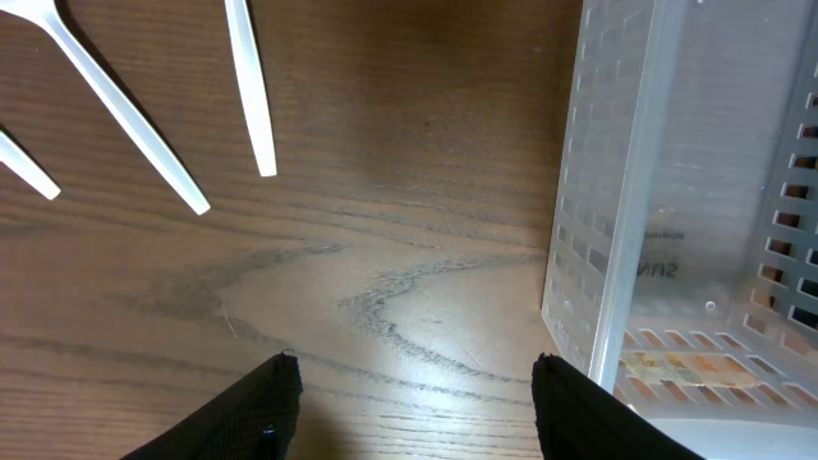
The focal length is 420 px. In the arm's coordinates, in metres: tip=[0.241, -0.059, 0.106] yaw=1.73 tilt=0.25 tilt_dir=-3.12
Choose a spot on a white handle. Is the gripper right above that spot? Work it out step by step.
White handle: at (243, 40)
Spot straight below the gripper: (402, 249)
Offset right in the picture ≈ -0.072 m
Offset up in the picture ≈ 0.098 m
Picture right, in the arm's axes = (cos(yaw), sin(yaw)) = (cos(1.73), sin(1.73)) = (-0.159, 0.987)
Picture up, in the arm's axes = (-sin(yaw), cos(yaw)) = (-0.987, -0.159)
Move = offset right × picture right + offset up × picture up = -0.072 × (-0.159, 0.987) + 0.098 × (-0.987, -0.159) = (-0.085, -0.087) m
Goal = tip + move = (0.241, -0.059) + (-0.085, -0.087) = (0.156, -0.146) m
Length of the move = √((-0.085)² + (-0.087)²) = 0.122 m
Lined up (within 0.02 m)? 0.122 ≥ 0.02, so no
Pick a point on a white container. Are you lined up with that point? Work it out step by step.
White container: at (680, 299)
Spot straight below the gripper: (402, 249)
Offset right in the picture ≈ 0.148 m
Offset up in the picture ≈ -0.027 m
Picture right, in the arm's axes = (cos(yaw), sin(yaw)) = (cos(1.73), sin(1.73)) = (-0.159, 0.987)
Picture up, in the arm's axes = (-sin(yaw), cos(yaw)) = (-0.987, -0.159)
Move = offset right × picture right + offset up × picture up = 0.148 × (-0.159, 0.987) + (-0.027) × (-0.987, -0.159) = (0.003, 0.150) m
Goal = tip + move = (0.241, -0.059) + (0.003, 0.150) = (0.244, 0.091) m
Length of the move = √(0.003² + 0.150²) = 0.150 m
Lined up (within 0.02 m)? 0.150 ≥ 0.02, so no
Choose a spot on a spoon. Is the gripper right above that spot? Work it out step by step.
Spoon: at (146, 139)
Spot straight below the gripper: (402, 249)
Offset right in the picture ≈ -0.122 m
Offset up in the picture ≈ 0.053 m
Picture right, in the arm's axes = (cos(yaw), sin(yaw)) = (cos(1.73), sin(1.73)) = (-0.159, 0.987)
Picture up, in the arm's axes = (-sin(yaw), cos(yaw)) = (-0.987, -0.159)
Move = offset right × picture right + offset up × picture up = -0.122 × (-0.159, 0.987) + 0.053 × (-0.987, -0.159) = (-0.033, -0.129) m
Goal = tip + move = (0.241, -0.059) + (-0.033, -0.129) = (0.208, -0.188) m
Length of the move = √((-0.033)² + (-0.129)²) = 0.133 m
Lined up (within 0.02 m)? 0.133 ≥ 0.02, so no
